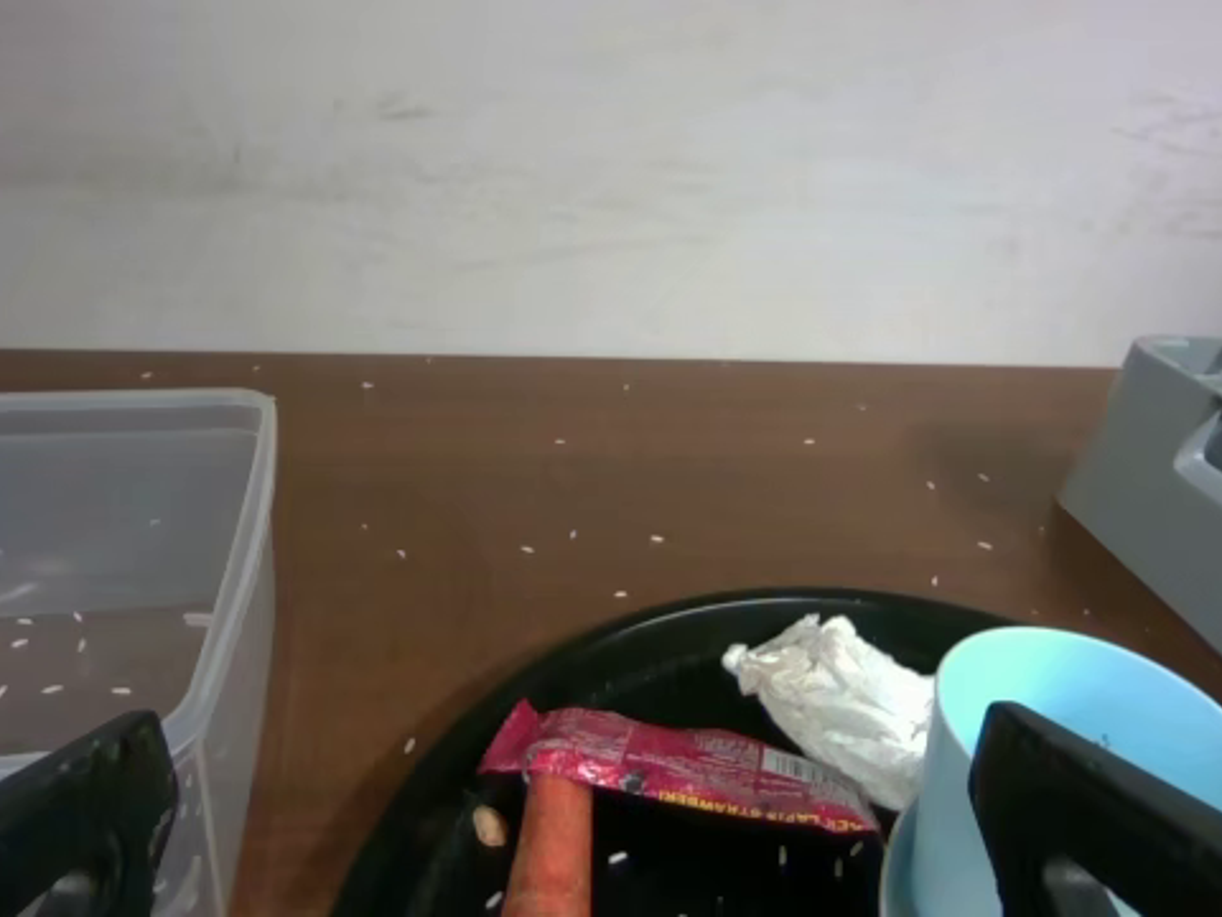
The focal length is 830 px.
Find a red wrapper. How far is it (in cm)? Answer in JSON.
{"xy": [698, 767], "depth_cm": 26.4}
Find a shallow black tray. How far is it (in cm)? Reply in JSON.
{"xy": [637, 671], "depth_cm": 33.6}
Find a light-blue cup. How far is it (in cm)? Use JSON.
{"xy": [1055, 671], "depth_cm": 23.6}
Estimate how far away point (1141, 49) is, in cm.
56.8
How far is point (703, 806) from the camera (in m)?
0.247
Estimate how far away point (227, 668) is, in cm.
19.8
